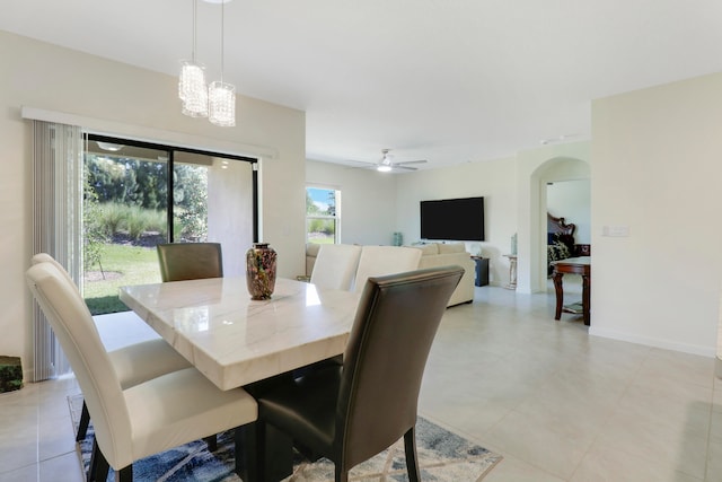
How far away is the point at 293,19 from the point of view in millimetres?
2266

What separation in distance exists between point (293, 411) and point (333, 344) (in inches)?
10.9

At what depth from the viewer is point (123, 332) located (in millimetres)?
3311

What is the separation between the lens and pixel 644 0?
2.05m

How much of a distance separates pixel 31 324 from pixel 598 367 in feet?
14.3

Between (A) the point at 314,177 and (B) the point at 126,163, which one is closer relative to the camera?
(B) the point at 126,163

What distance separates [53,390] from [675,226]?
17.1 ft

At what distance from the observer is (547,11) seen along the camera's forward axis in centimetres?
217

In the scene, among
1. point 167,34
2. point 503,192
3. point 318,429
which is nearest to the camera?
point 318,429

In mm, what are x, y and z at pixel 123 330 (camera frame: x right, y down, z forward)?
(-2278, 855, 3328)

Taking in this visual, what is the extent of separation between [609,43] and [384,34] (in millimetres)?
1657

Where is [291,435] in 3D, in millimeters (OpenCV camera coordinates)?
(-235, 656, 1173)

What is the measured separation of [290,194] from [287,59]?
1.58 metres

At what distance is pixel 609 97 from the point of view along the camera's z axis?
138 inches

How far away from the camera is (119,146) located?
3.08 metres

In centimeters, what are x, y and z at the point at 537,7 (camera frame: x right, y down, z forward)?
(108, -143, 213)

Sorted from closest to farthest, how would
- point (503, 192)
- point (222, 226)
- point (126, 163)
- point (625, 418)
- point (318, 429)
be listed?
point (318, 429) < point (625, 418) < point (126, 163) < point (222, 226) < point (503, 192)

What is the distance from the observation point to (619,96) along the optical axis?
11.3 ft

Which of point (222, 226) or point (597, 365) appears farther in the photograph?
point (222, 226)

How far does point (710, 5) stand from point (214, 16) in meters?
3.03

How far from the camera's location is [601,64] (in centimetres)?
287

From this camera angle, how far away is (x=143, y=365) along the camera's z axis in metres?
1.62

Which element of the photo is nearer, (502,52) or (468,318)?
(502,52)
